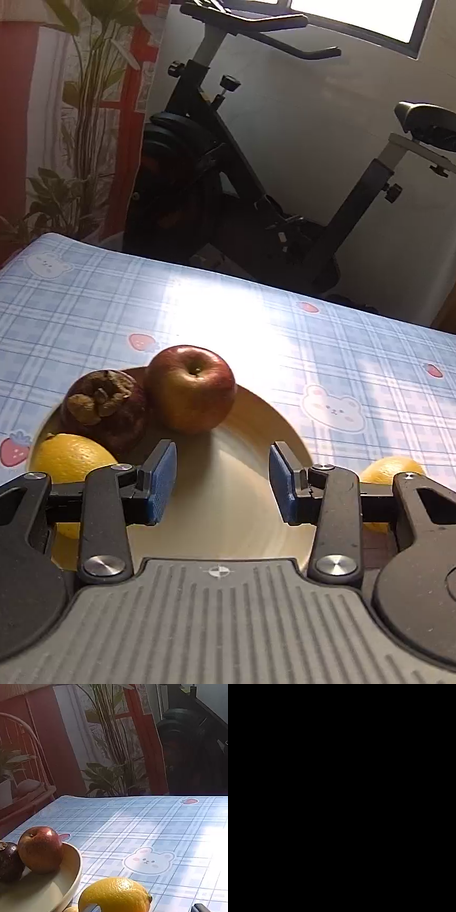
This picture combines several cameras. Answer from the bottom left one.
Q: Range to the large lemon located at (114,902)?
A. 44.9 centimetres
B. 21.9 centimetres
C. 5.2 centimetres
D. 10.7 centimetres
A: B. 21.9 centimetres
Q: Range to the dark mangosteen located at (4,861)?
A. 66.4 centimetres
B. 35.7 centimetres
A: B. 35.7 centimetres
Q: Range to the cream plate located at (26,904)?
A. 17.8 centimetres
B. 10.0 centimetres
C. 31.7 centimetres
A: C. 31.7 centimetres
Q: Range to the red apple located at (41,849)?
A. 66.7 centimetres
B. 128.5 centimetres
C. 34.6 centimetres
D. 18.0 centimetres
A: C. 34.6 centimetres
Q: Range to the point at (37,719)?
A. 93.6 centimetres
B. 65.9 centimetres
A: A. 93.6 centimetres
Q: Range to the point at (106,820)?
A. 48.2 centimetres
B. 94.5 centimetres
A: A. 48.2 centimetres
